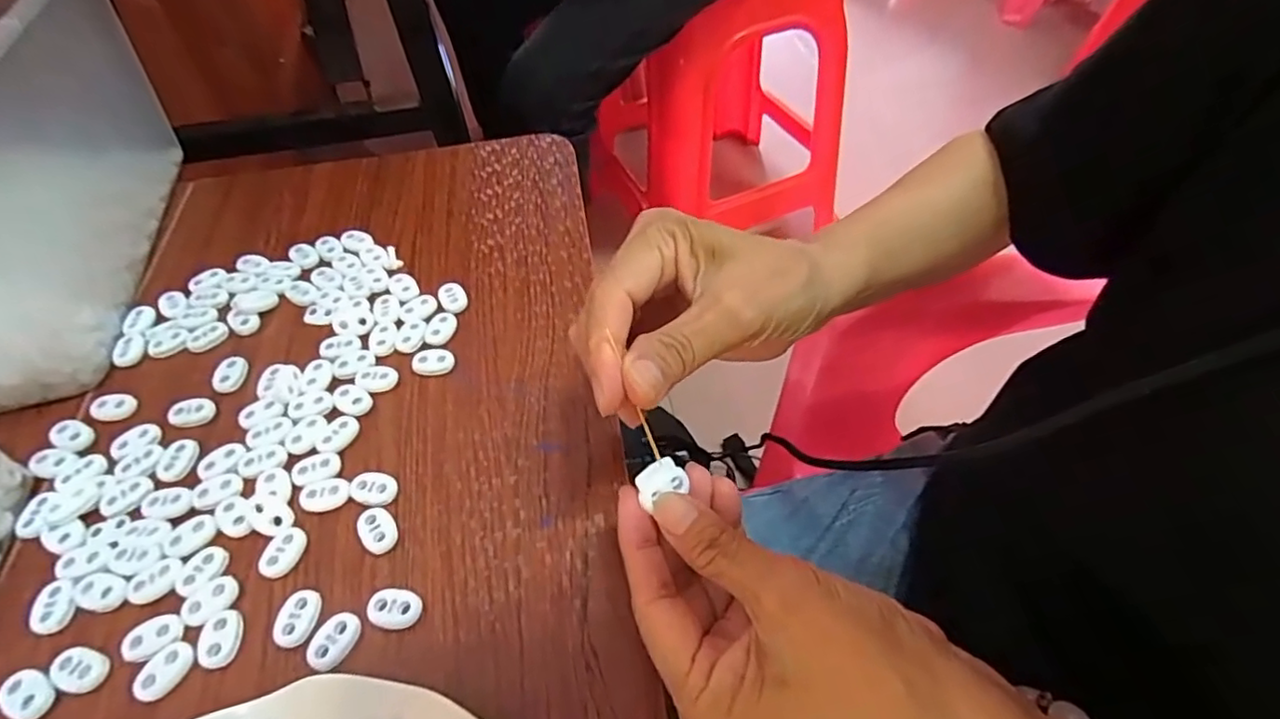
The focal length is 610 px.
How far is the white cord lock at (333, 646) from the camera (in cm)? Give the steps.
Endpoints: (354, 614), (311, 668)
True size ≈ 2.8 cm
Size in the image = √((354 - 311)² + (668 - 614)²) = 69 px
Distance = focal length × true size / size in the image = 610 × 2.8 / 69 = 24.8 cm
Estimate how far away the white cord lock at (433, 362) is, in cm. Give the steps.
Endpoints: (411, 362), (455, 362)
True size ≈ 2.5 cm
Size in the image = 455 - 411 = 44 px
Distance = focal length × true size / size in the image = 610 × 2.5 / 44 = 34.7 cm
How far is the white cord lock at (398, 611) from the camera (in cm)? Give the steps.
Endpoints: (366, 608), (423, 608)
True size ≈ 2.4 cm
Size in the image = 423 - 366 = 57 px
Distance = focal length × true size / size in the image = 610 × 2.4 / 57 = 25.7 cm
